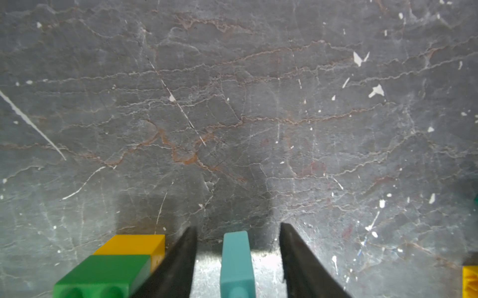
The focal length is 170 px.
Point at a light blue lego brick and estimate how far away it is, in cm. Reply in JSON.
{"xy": [236, 260], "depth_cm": 8.2}
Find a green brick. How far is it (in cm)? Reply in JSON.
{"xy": [103, 276], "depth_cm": 7.3}
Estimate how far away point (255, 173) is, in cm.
11.1
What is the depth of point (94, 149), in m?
0.11
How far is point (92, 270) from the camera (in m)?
0.08
